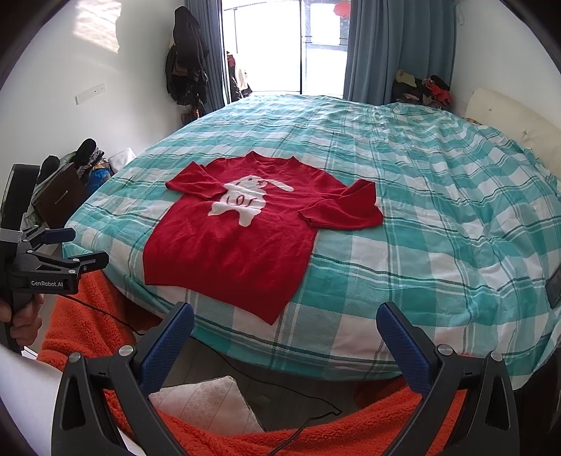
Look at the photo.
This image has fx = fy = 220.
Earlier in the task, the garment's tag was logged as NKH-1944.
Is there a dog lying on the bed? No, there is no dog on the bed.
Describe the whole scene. A wide-angle view shows a bedroom with a bed covered in checked teal and white bedding, and a red garment with a white print spread out on it. Bright windows with blue-grey curtains are at the back, and dark gripper jaws reach in from the bottom. A hand holding a black device is visible at the left edge.
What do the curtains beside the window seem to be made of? They seem to be made of fabric.
is point (107, 246) nearer to camera compared to point (198, 364)
True or false? True.
Camera distance of the red sweater @ (231, 242), in centimetres? Roughly is fine. About 39 cm.
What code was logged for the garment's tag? NKH-1944
